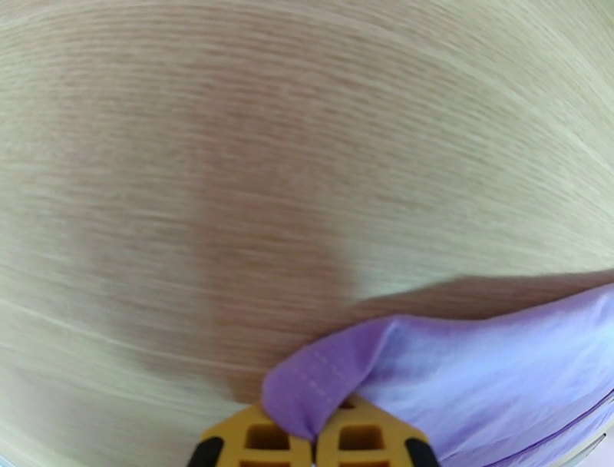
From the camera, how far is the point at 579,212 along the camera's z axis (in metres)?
0.078

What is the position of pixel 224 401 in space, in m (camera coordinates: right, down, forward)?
(-0.027, 0.051, 0.090)

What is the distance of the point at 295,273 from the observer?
7.4 cm

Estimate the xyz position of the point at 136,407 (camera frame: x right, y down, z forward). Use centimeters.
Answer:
(-6.2, 5.9, 8.9)

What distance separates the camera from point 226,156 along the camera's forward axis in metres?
0.062

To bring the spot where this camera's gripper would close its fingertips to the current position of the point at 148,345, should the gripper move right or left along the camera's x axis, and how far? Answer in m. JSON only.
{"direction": "left", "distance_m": 0.048}

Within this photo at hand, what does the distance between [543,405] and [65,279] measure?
0.719 feet

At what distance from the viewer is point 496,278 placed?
8.2cm

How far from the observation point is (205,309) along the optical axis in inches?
2.96

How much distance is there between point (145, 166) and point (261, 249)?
0.032 meters

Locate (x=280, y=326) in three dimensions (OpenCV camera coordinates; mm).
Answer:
(-8, 22, 80)

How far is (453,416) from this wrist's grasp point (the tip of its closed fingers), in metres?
0.060

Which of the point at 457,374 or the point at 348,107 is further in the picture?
the point at 457,374

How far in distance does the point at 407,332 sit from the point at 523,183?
52 mm

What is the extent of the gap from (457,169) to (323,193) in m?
0.032

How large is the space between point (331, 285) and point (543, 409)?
159 millimetres

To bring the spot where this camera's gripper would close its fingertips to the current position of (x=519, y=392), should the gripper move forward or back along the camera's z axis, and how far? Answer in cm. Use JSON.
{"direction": "forward", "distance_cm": 1.7}

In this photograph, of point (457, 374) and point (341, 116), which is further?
point (457, 374)

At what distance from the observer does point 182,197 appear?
2.52 inches

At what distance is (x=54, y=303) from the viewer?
0.070 meters

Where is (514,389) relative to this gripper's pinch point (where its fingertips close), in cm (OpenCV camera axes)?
(8.5, 1.5, 1.5)

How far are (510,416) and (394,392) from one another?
8.8cm

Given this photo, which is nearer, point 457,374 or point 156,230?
point 156,230

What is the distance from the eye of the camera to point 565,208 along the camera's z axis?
0.251 feet

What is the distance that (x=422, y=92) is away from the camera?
60 millimetres
